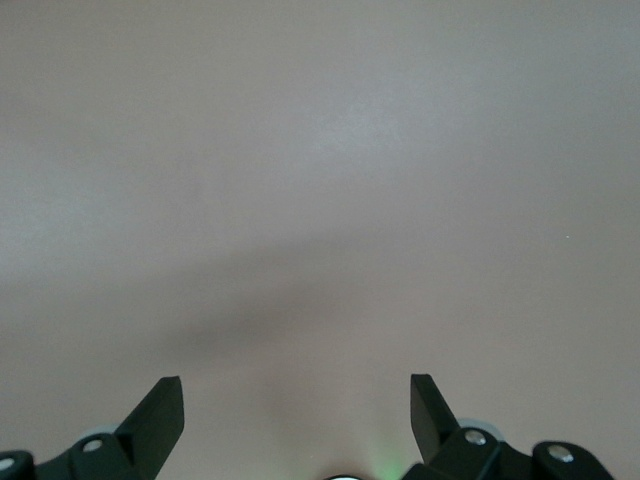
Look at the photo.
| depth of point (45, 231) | 643 mm. |
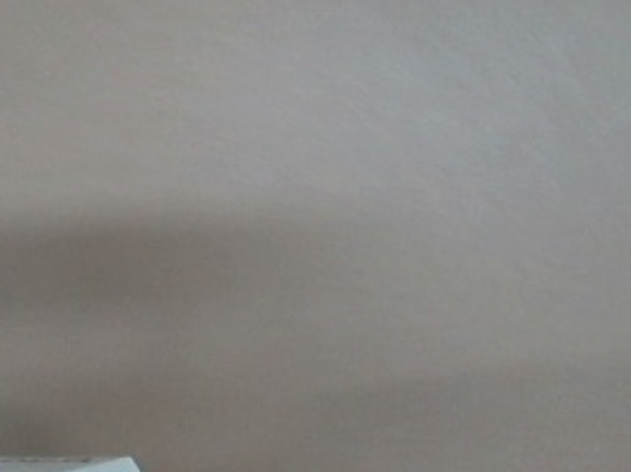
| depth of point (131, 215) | 289 mm. |
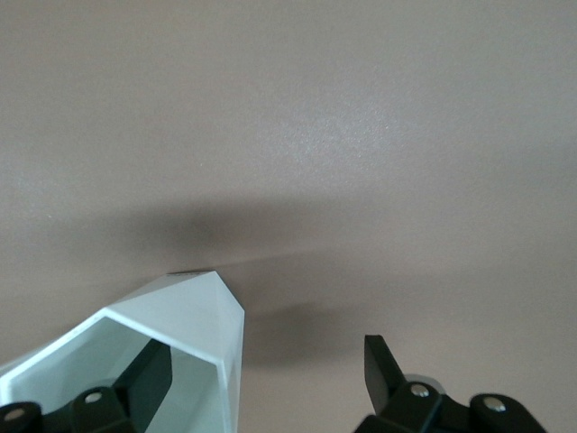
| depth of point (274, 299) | 211 mm. |
